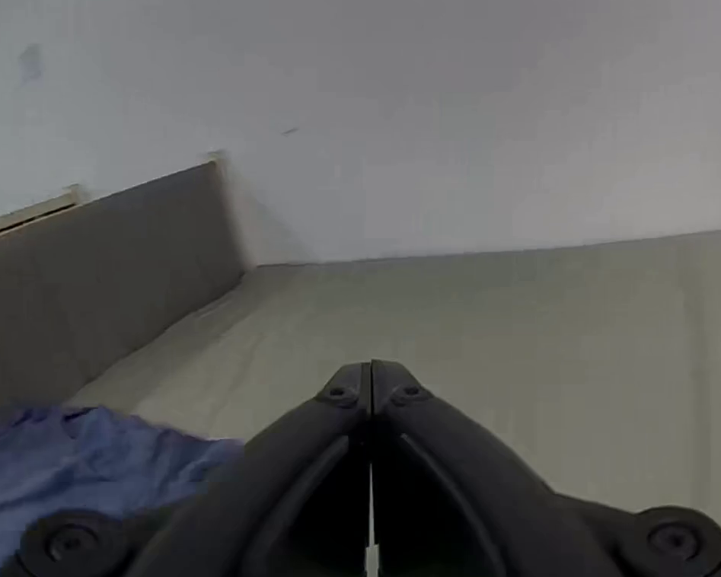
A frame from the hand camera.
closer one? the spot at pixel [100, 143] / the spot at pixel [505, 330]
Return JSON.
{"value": "spot at pixel [505, 330]"}
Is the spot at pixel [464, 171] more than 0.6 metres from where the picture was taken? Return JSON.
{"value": true}
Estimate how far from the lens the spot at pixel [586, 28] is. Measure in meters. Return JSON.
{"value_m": 0.745}
